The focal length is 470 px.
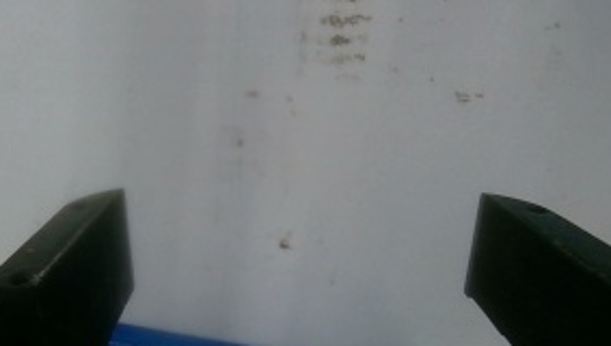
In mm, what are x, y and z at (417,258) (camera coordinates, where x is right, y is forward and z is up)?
(74, 319, -57)

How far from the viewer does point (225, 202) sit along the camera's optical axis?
1.020ft

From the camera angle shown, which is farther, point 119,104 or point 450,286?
point 450,286

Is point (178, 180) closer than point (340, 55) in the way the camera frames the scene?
No

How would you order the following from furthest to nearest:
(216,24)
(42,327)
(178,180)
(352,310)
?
(352,310) > (178,180) > (216,24) > (42,327)

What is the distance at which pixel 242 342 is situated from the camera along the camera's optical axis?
33.8 centimetres

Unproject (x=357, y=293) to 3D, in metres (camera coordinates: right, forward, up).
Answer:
(0.035, 0.326, -0.083)

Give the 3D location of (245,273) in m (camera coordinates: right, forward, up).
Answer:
(-0.043, 0.324, -0.071)

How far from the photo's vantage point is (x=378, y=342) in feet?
1.100

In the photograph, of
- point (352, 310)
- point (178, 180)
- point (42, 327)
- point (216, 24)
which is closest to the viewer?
point (42, 327)

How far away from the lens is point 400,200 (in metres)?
0.309

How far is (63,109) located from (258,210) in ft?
0.476

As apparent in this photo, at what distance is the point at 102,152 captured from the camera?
30.3 cm

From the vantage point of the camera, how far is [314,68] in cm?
28.9

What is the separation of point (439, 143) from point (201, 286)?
0.611 feet

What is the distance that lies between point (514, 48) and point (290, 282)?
19.9 centimetres

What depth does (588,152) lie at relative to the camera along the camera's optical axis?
300 mm

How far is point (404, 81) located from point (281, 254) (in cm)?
13.6

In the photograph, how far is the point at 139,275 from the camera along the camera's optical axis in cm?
32.6

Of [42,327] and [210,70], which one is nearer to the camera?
[42,327]

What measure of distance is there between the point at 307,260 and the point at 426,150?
0.345 ft

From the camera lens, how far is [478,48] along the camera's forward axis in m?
0.286
